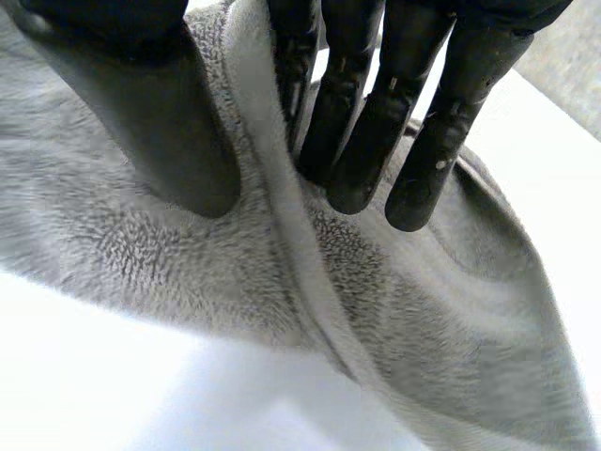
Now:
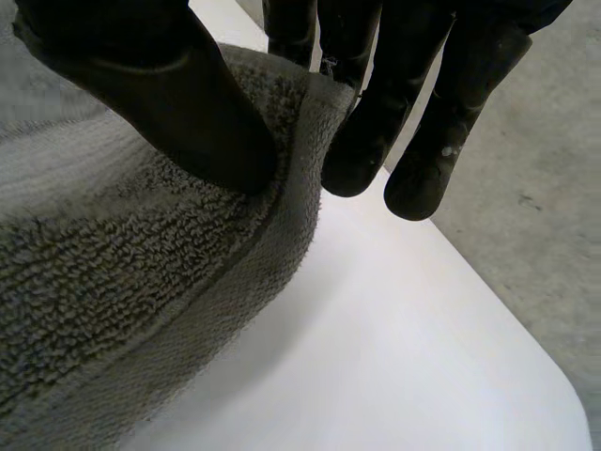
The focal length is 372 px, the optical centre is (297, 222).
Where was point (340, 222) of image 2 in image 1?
[598, 223]
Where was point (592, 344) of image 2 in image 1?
out of view
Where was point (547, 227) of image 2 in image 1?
out of view
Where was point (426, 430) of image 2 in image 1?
out of view
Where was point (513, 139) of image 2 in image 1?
out of view
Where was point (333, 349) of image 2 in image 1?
out of view
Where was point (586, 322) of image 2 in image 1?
out of view
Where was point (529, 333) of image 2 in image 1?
out of view
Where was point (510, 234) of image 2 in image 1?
out of view
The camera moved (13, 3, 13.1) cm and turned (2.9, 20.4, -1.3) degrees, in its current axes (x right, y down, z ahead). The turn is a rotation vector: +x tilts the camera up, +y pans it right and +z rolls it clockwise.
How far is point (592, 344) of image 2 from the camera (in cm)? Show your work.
In image 1: out of view, so can't triangulate
Depth ~ 45.2 cm
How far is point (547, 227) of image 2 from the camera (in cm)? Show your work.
In image 1: out of view, so can't triangulate
Depth ~ 44.5 cm
